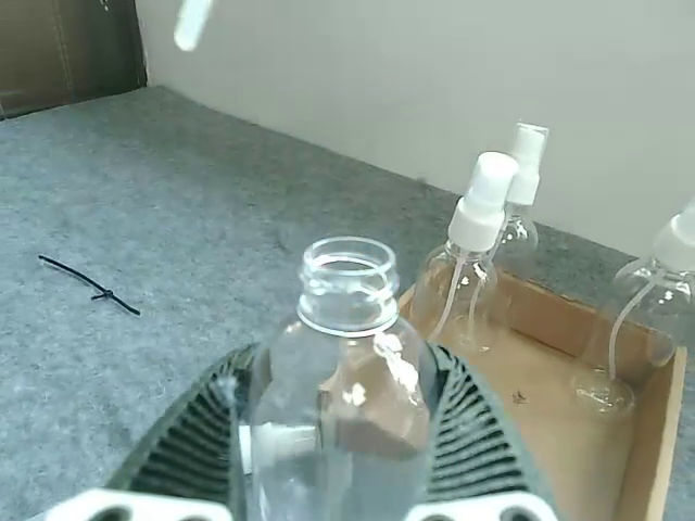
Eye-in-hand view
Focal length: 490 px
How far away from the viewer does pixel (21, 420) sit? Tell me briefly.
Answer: Close to 26.0 cm.
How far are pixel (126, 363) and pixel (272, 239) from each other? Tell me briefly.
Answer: They're about 15.9 cm apart.
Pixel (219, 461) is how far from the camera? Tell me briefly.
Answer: 8.7 cm.
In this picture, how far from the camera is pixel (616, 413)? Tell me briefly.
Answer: Looks like 29.0 cm.
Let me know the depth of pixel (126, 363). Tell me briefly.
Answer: Roughly 29.6 cm from the viewpoint.
